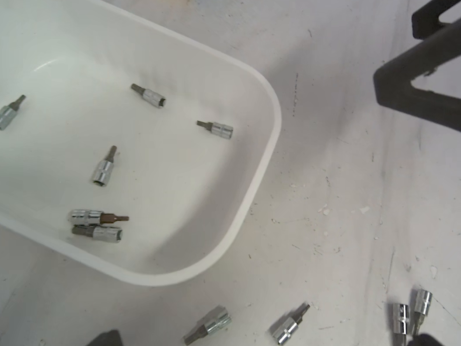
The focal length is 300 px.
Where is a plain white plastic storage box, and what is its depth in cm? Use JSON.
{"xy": [40, 41], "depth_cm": 25.8}
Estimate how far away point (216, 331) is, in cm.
20.9
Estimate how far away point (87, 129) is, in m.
0.257
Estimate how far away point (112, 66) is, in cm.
27.7
